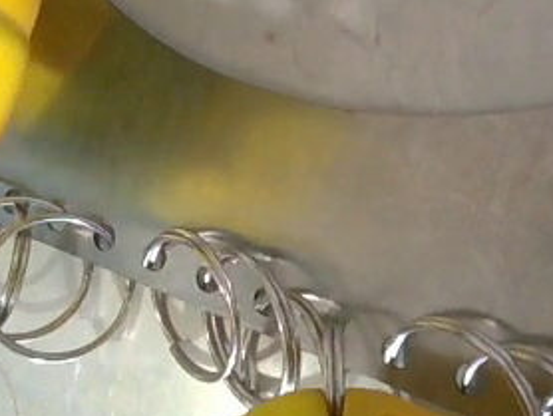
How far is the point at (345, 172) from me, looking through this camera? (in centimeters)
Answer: About 10.8 centimeters
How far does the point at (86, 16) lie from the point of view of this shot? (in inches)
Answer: About 5.1 inches
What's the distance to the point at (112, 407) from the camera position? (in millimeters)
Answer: About 128 millimeters
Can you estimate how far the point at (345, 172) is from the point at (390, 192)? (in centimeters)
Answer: About 0.7 centimeters
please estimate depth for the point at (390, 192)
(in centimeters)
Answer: About 10.5 centimeters
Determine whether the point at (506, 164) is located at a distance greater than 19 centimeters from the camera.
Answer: No
